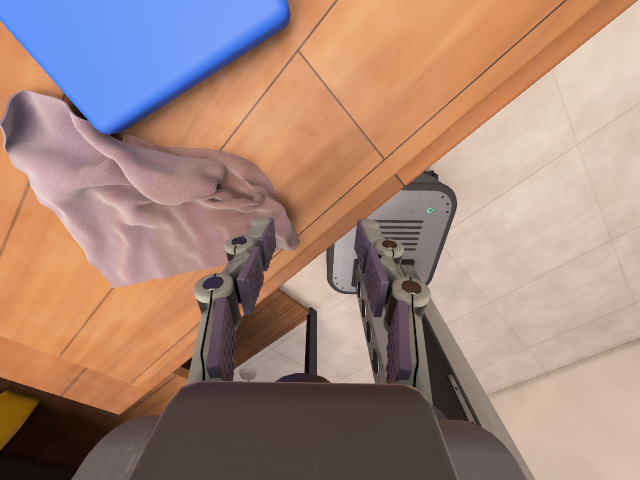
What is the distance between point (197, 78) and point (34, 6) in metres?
0.093

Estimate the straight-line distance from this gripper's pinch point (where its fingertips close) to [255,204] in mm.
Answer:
106

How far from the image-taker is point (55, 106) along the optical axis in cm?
18.4

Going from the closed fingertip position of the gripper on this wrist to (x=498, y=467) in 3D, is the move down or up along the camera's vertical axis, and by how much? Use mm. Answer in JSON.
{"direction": "down", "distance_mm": 33}

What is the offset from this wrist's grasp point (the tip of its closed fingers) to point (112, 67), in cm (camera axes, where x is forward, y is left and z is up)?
(1.8, 13.7, 12.1)

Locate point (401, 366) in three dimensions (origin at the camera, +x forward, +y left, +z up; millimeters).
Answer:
(67, -23, -36)

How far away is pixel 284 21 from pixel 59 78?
0.521ft

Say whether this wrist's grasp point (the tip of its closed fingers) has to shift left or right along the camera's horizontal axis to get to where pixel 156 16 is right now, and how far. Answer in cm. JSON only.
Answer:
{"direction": "left", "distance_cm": 9.8}

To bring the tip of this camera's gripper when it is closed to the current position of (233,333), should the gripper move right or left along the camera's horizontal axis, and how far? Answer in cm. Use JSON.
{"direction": "left", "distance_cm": 3.2}

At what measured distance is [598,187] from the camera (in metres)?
0.983

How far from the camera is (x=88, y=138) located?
181mm

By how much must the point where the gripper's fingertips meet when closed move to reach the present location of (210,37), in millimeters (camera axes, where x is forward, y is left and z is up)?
(10, 67, 134)

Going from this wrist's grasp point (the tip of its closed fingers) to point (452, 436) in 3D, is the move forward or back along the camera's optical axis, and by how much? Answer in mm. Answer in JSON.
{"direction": "back", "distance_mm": 98}

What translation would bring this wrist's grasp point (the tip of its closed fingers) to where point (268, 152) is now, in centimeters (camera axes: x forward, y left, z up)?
(7.2, 4.4, 8.4)

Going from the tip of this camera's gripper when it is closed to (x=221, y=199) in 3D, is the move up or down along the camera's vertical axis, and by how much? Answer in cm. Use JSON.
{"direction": "up", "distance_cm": 4.2}

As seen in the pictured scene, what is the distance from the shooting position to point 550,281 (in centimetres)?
125.4

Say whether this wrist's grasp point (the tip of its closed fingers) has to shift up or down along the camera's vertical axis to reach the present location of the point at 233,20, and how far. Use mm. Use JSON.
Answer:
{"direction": "up", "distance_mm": 141}

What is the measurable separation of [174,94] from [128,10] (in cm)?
4.5

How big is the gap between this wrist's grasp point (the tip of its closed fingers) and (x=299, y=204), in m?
0.108

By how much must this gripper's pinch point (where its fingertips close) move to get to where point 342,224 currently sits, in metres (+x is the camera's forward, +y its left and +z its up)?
(0.128, -0.029, 0.022)
